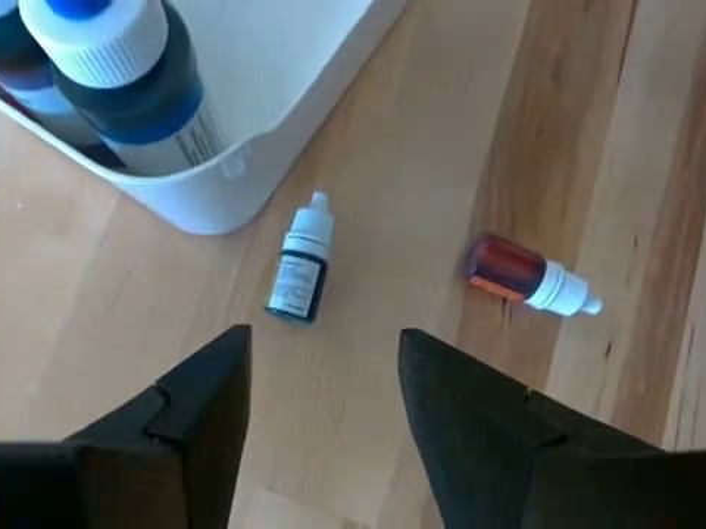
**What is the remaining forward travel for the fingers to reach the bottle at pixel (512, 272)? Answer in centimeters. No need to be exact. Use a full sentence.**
Ignoring sideways offset, the bottle at pixel (512, 272) is ahead of the fingertips along the approach axis by 6 cm.

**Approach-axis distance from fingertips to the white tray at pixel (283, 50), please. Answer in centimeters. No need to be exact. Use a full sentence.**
The along-axis distance from the fingertips to the white tray at pixel (283, 50) works out to 12 cm.

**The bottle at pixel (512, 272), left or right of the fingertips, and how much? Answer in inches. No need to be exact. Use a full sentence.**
In the left-right direction, the bottle at pixel (512, 272) is displaced from the claw by 3 in to the right.

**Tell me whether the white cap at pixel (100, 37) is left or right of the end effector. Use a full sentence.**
The white cap at pixel (100, 37) is positioned to the gripper's left.

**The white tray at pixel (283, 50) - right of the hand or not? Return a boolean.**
False

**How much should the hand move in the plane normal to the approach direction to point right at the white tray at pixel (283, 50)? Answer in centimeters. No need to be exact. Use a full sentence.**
The sideways and vertical offset from the gripper's axis to the white tray at pixel (283, 50) is 1 cm to the left and 7 cm up.

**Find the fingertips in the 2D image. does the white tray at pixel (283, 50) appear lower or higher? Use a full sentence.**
In the 2D image, the white tray at pixel (283, 50) appears higher than the fingertips.

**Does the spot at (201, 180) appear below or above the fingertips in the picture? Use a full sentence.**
The spot at (201, 180) appears above the fingertips in the picture.

